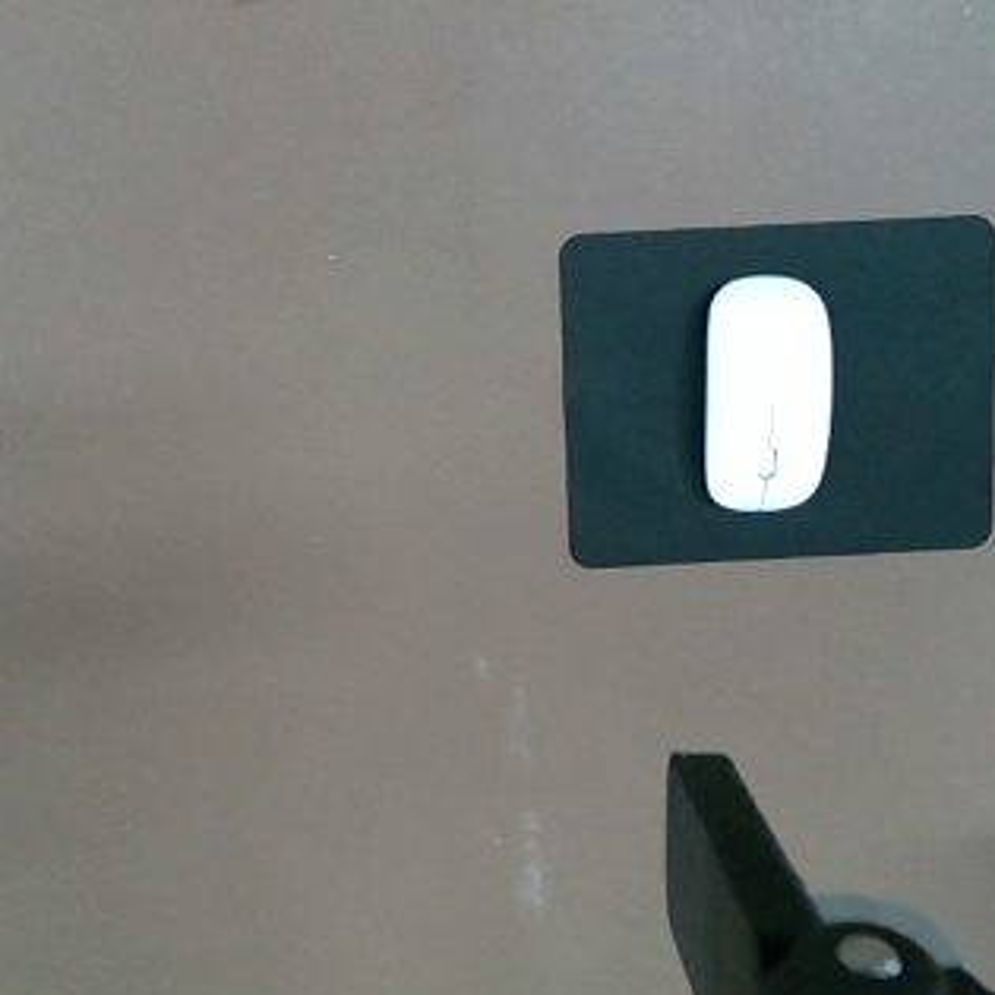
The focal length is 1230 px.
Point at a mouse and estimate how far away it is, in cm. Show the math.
Pixel: (769, 399)
Edge pixels: (769, 276), (769, 513)
Apparent size = 513 - 276 = 237 px
Real size ≈ 11.3 cm
Distance = focal length × real size / apparent size = 1230 × 11.3 / 237 = 58.6 cm
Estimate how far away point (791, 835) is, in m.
0.614
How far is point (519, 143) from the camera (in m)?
0.570
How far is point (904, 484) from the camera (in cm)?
59.2
